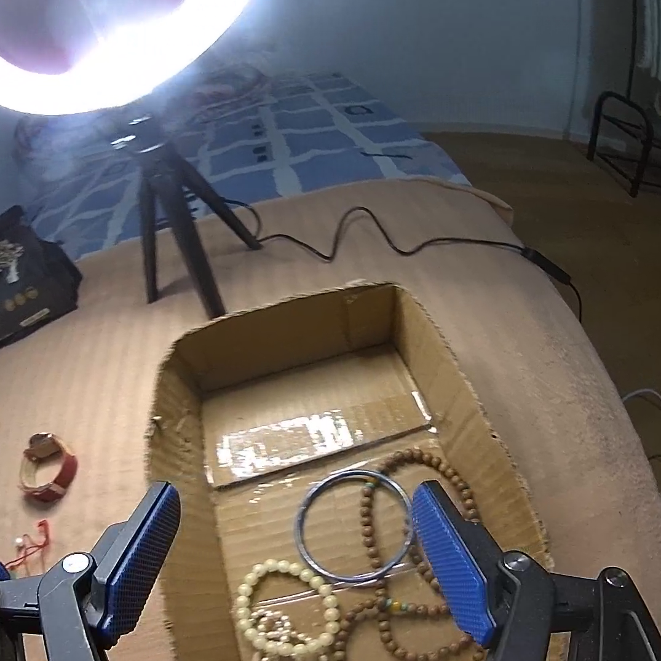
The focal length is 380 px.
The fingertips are 104 millimeters off the bed.
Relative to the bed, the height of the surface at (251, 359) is 27 millimeters.
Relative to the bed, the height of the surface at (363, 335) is 22 millimeters.
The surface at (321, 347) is 20 millimeters above the bed.
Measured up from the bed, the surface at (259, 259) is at 0 millimeters.
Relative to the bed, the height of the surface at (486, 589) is 147 millimeters.
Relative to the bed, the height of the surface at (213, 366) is 31 millimeters.
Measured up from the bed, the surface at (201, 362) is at 38 millimeters.
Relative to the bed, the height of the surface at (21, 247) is 104 millimeters.
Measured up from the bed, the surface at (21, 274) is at 77 millimeters.
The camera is 230 millimeters above the bed.
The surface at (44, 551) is 0 millimeters above the bed.
